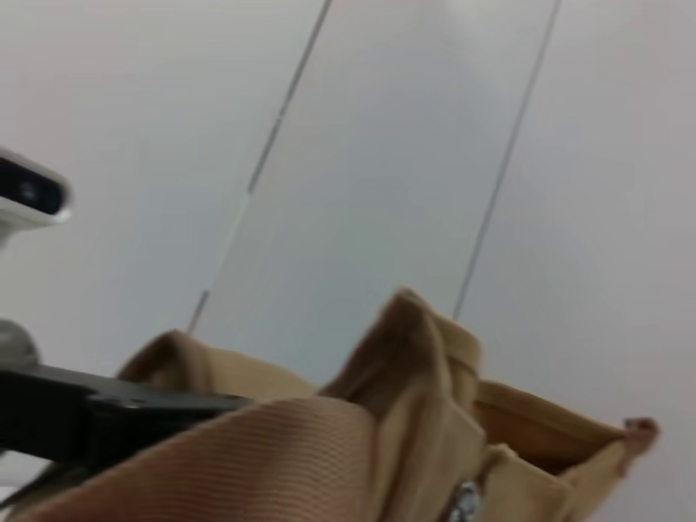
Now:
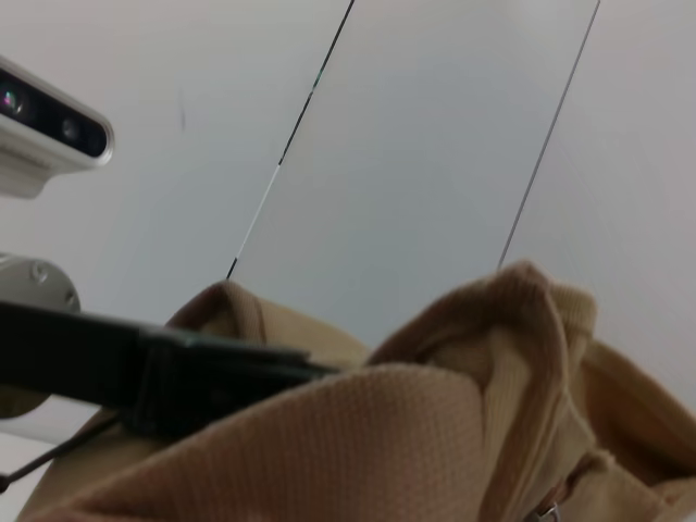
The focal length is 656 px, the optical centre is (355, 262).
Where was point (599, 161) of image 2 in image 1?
[553, 195]
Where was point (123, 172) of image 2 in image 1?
[90, 215]
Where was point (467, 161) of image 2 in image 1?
[428, 197]
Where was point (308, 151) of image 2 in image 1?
[275, 189]
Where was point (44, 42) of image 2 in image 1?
[9, 91]
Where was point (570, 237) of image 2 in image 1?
[528, 269]
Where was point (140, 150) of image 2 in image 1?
[107, 193]
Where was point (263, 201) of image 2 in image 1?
[231, 239]
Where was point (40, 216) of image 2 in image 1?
[6, 262]
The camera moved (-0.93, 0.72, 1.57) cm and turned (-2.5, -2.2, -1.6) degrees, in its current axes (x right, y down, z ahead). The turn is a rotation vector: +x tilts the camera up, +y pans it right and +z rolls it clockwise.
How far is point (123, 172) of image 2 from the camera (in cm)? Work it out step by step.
Same point in image 1: (90, 215)
Lens distortion: small
With the camera's turn undone = (90, 215) rotated by (2.5, 2.2, 1.6) degrees = (120, 180)
Disparity in y = 180 − 172 = 8 px, too small to triangulate
Depth ≈ 79.3 cm
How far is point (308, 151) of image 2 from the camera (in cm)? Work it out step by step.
Same point in image 1: (275, 189)
Lens distortion: small
With the camera's turn undone = (275, 189) rotated by (2.5, 2.2, 1.6) degrees = (303, 158)
Disparity in y = 158 − 151 = 7 px, too small to triangulate
Depth ≈ 91.8 cm
